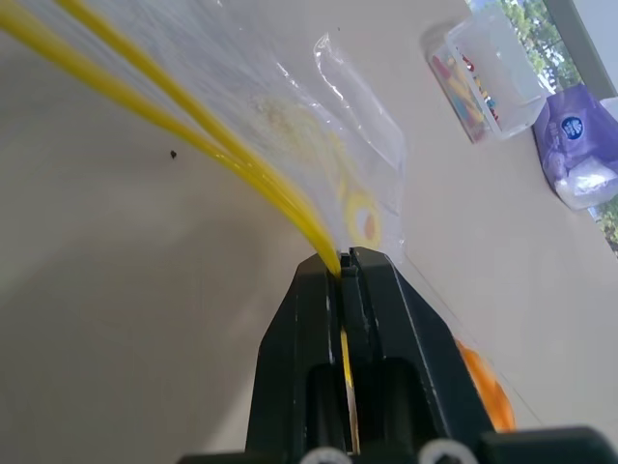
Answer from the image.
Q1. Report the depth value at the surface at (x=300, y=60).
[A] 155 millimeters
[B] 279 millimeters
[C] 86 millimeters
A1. A

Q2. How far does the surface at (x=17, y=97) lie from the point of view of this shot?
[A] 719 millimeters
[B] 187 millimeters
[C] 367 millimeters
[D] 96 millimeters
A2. D

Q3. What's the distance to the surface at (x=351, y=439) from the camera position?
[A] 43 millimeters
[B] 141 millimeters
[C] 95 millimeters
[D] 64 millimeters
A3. D

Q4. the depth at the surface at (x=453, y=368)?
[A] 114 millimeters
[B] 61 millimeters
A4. B

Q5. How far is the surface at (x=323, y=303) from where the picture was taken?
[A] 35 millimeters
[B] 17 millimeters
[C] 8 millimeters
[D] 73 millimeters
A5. D

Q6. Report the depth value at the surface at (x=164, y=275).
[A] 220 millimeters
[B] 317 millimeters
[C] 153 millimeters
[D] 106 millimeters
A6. D

